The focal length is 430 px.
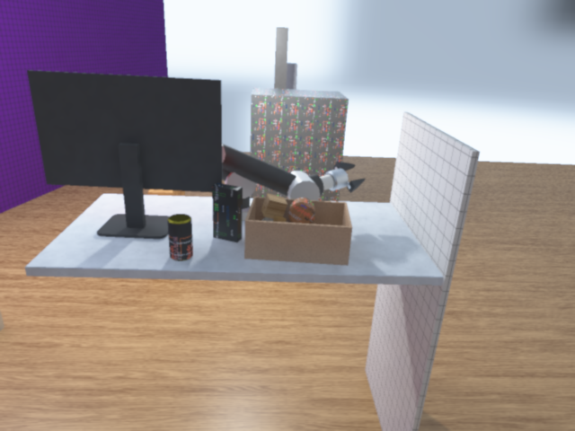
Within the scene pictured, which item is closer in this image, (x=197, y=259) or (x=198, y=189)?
(x=197, y=259)

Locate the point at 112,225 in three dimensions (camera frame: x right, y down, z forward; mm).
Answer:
(-564, 33, 1390)

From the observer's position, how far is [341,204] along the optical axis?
4.506 feet

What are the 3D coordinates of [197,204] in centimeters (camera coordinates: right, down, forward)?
(-34.1, -4.2, 162.7)

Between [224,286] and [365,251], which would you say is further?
[224,286]

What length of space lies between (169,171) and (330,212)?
522mm

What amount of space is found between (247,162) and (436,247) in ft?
2.119

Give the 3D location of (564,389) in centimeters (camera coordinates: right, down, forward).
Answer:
(130.6, 81.9, 202.8)

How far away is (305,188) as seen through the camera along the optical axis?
141.1 centimetres

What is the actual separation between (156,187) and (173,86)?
31.7 centimetres

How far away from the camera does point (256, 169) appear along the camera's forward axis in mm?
1417

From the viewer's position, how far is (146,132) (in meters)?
1.290

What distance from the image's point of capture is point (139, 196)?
1.340 m

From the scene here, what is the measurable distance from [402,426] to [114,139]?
136.3 cm

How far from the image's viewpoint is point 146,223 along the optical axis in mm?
1422

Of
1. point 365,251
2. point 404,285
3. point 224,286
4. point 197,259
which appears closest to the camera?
point 197,259

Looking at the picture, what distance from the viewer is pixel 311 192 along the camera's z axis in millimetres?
1423

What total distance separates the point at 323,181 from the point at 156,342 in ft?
4.288

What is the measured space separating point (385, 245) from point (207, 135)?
65.3 cm

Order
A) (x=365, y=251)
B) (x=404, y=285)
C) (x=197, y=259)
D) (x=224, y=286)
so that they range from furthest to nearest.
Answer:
(x=224, y=286)
(x=404, y=285)
(x=365, y=251)
(x=197, y=259)

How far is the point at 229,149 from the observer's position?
1.420 metres

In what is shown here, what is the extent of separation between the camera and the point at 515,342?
7.654 feet
